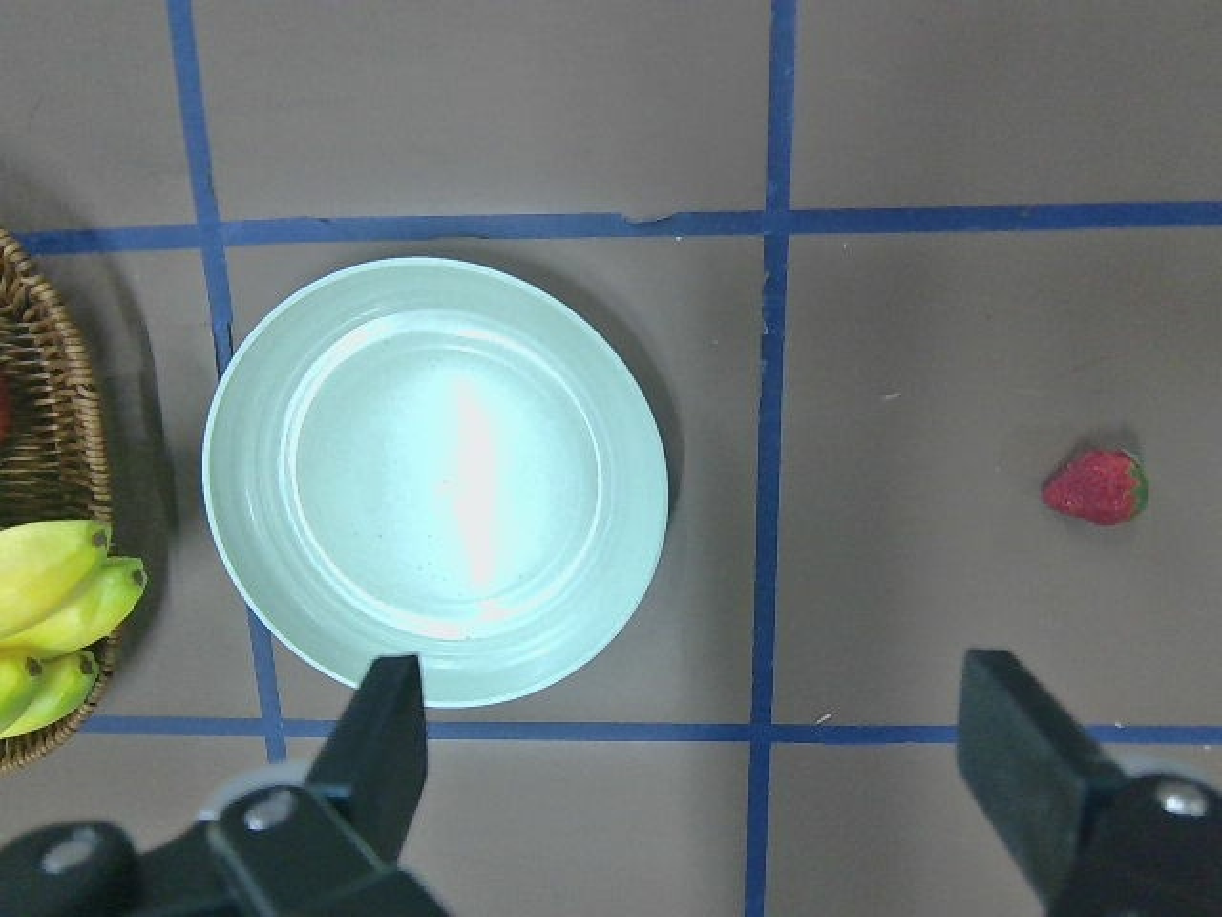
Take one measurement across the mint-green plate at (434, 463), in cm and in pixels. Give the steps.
Physical size ≈ 19.8 cm
Edge pixels: (208, 420), (662, 541)
Size in the image = √((662 − 208)² + (541 − 420)²) = 470 px
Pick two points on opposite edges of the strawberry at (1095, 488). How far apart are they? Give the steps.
Physical size ≈ 2.9 cm
Edge pixels: (1095, 451), (1095, 522)
Size in the image = 522 − 451 = 71 px
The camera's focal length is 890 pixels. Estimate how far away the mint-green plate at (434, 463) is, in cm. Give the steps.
Depth = focal length × physical size / size in the image = 890 × 19.8 / 470 = 37.5 cm
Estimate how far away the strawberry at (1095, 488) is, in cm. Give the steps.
Depth = focal length × physical size / size in the image = 890 × 2.9 / 71 = 36.4 cm
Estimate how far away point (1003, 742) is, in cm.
12.8
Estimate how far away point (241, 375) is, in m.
0.372
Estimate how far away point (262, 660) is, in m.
0.433
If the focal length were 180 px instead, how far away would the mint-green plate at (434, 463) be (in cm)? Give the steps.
Depth = focal length × physical size / size in the image = 180 × 19.8 / 470 = 7.6 cm
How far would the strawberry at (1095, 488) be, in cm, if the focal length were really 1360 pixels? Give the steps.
Depth = focal length × physical size / size in the image = 1360 × 2.9 / 71 = 55.5 cm
